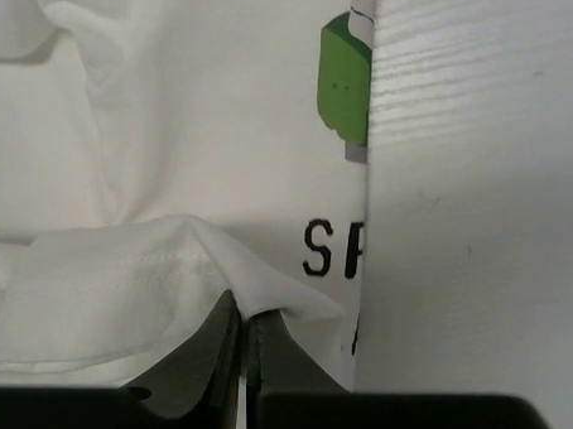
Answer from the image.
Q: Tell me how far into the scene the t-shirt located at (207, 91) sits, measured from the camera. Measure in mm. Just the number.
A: 198
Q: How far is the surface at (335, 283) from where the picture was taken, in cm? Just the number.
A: 20.2
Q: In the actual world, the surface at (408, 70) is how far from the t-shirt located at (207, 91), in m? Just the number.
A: 0.077
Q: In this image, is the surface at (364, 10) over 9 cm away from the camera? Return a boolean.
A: true
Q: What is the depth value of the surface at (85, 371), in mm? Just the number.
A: 147
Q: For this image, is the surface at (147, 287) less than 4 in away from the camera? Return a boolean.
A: false
